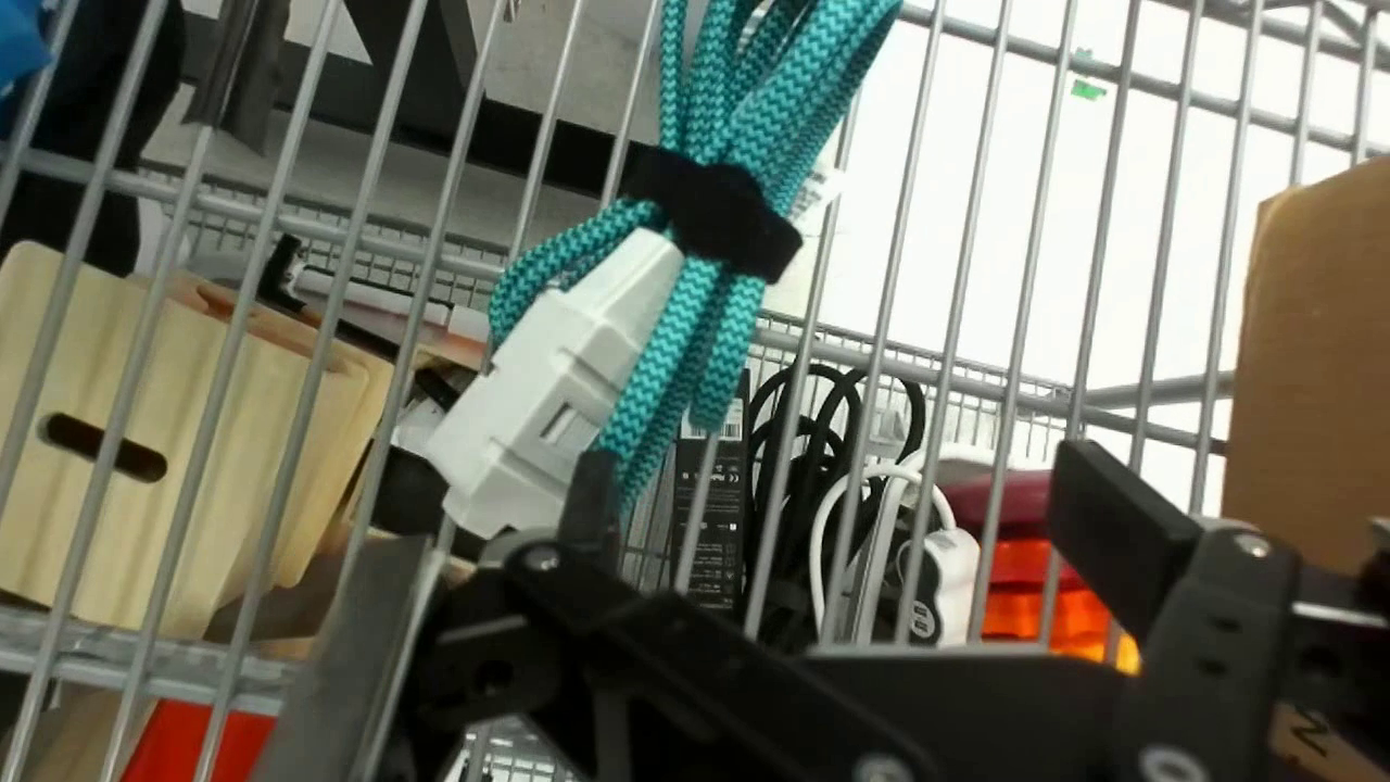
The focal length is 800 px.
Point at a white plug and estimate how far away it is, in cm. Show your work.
Location: (528, 416)
Opposite edges: (470, 530), (601, 262)
Span in pixels = √((601 − 470)² + (530 − 262)²) = 298 px
Real span ≈ 6.5 cm
Depth = focal length × real span ÷ span in pixels = 800 × 6.5 ÷ 298 = 17.4 cm
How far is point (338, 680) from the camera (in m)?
0.09
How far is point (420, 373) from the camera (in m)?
0.58
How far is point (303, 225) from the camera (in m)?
0.21
